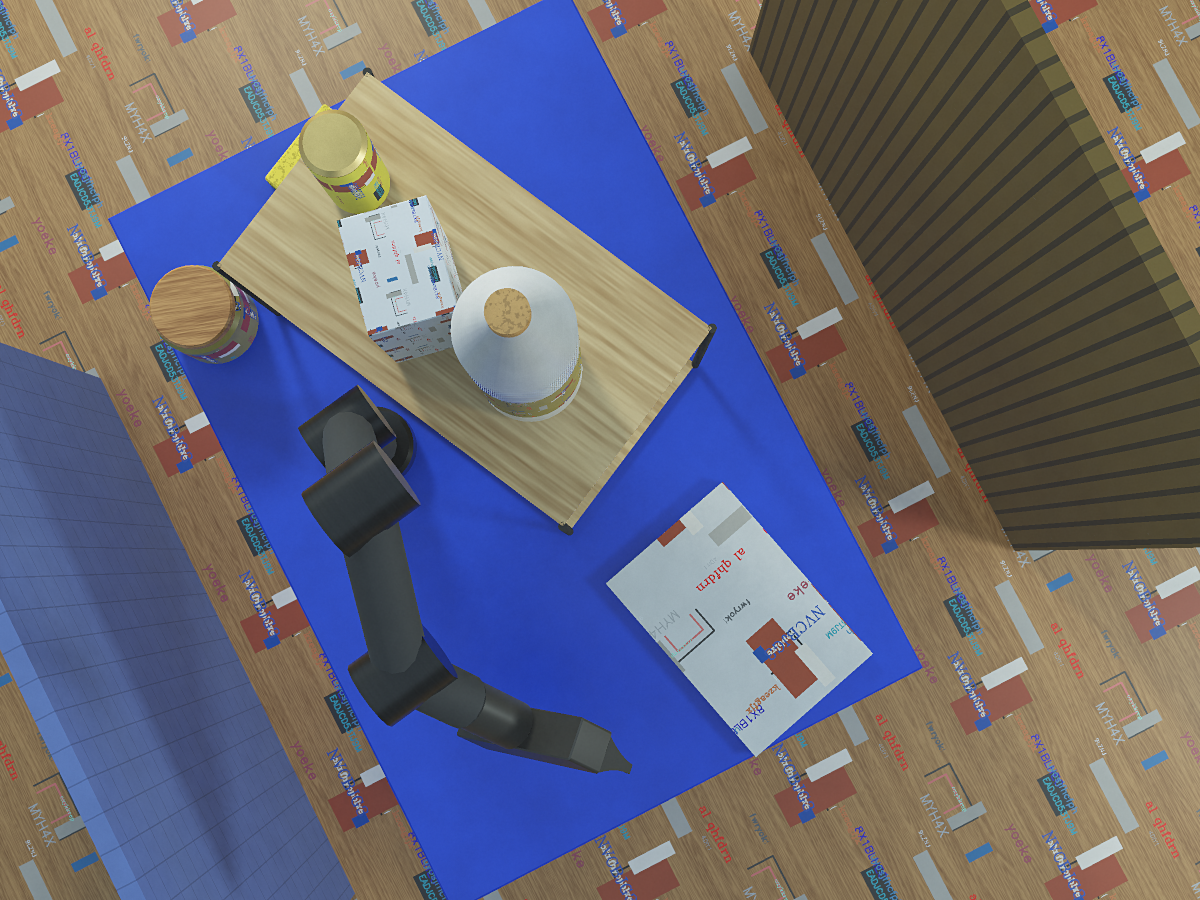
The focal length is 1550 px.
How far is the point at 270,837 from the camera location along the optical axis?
1869 millimetres

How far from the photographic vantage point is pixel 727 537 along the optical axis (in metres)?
1.532

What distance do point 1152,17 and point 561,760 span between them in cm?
151.3

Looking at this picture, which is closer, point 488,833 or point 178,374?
point 488,833

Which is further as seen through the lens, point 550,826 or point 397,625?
point 550,826

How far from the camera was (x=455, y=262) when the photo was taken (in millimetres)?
1313

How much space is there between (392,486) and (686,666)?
0.520 meters

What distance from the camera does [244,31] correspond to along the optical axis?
2.200 meters

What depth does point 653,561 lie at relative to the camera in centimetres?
153.1

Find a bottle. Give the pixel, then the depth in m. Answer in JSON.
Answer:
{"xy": [519, 342], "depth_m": 1.023}

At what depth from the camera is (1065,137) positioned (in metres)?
1.313

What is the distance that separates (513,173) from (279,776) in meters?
0.914

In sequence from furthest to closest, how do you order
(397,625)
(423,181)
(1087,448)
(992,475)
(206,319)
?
1. (992,475)
2. (1087,448)
3. (206,319)
4. (423,181)
5. (397,625)

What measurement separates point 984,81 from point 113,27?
1326 millimetres

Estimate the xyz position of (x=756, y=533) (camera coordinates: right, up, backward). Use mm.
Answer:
(154, -82, -1532)

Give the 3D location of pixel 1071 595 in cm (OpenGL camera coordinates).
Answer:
(65.0, -20.1, -214.2)

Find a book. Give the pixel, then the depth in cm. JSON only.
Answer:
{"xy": [739, 619], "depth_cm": 152.6}

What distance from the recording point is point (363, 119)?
4.335 feet

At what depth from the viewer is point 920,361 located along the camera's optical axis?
83.93 inches
